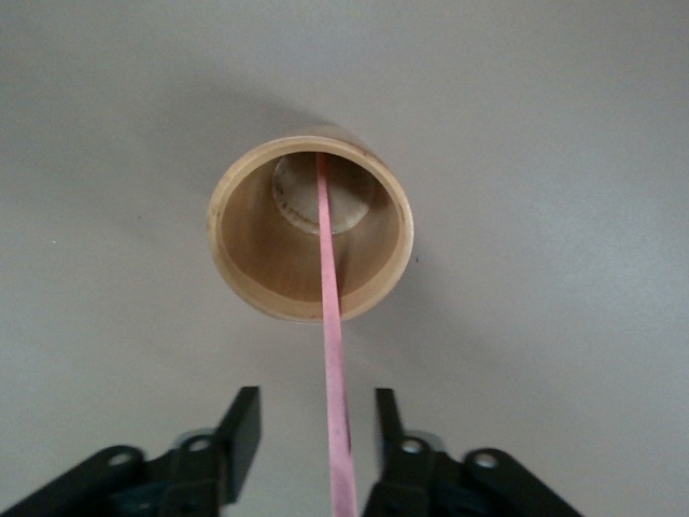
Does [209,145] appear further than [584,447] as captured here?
No

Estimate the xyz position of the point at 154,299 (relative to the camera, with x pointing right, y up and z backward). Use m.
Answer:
(-0.144, -0.030, -0.310)

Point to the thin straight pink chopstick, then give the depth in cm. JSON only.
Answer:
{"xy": [333, 355], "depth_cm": 16.5}

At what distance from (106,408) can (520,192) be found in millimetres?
367

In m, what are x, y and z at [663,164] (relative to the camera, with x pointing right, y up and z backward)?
(0.219, 0.066, -0.286)

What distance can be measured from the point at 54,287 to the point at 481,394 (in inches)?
13.55

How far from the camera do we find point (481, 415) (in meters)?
0.354

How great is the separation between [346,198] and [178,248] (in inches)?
4.94

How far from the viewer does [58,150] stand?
0.272m

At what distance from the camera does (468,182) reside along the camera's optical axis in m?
0.286

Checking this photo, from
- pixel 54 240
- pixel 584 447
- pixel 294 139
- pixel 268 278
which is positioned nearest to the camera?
pixel 294 139

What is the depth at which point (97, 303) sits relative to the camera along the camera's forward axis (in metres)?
0.310

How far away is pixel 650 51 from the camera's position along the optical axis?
0.261 m

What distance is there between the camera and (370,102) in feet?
0.877

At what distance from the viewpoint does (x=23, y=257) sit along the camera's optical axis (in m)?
0.296

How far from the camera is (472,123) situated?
0.273 meters

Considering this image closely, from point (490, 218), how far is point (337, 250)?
0.120 m

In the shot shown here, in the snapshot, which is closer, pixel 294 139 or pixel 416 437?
pixel 416 437
